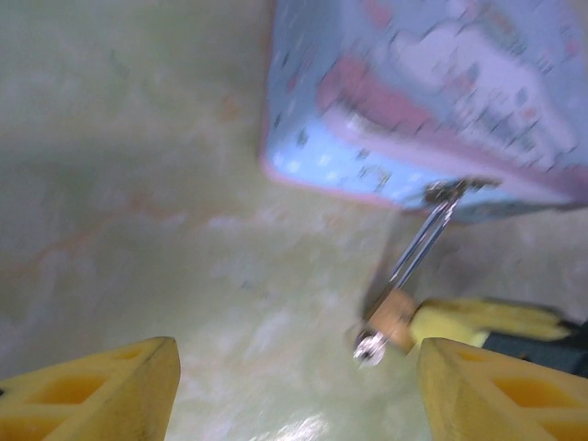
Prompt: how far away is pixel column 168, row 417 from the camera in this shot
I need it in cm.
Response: 8.9

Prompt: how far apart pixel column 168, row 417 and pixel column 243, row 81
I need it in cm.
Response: 15.7

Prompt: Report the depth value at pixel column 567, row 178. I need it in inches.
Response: 7.1

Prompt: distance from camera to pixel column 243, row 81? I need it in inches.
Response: 7.4

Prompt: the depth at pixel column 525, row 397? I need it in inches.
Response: 2.8

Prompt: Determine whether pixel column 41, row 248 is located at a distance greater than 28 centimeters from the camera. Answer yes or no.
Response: no

